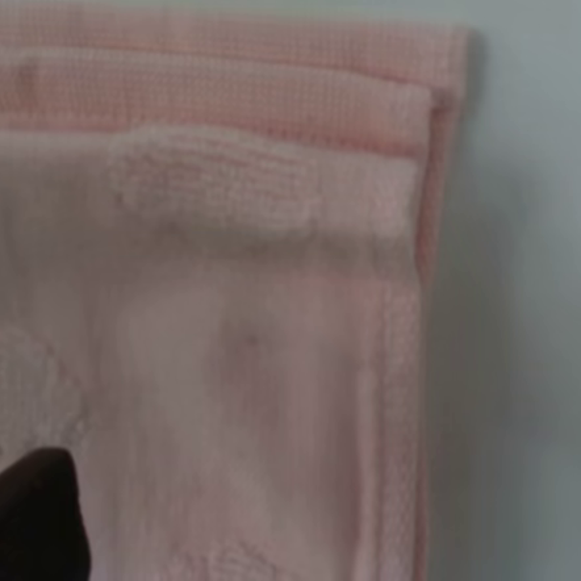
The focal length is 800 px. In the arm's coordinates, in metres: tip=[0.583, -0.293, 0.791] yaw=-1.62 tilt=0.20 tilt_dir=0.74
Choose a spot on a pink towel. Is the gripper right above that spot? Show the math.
Pink towel: at (183, 297)
Going straight down, the gripper lands at: (403, 346)
Gap right in the image ≈ -0.051 m
Gap up in the image ≈ 0.005 m
Image right, in the arm's axes = (cos(yaw), sin(yaw)) = (cos(-1.62), sin(-1.62)) = (-0.049, -0.999)
Image up, in the arm's axes = (-sin(yaw), cos(yaw)) = (0.999, -0.049)
Move = gap right × image right + gap up × image up = -0.051 × (-0.049, -0.999) + 0.005 × (0.999, -0.049) = (0.007, 0.051) m
New position = tip + move = (0.583, -0.293) + (0.007, 0.051) = (0.590, -0.242) m
Length of the move = √(0.007² + 0.051²) = 0.051 m
Lined up (within 0.02 m)? 0.051 ≥ 0.02, so no
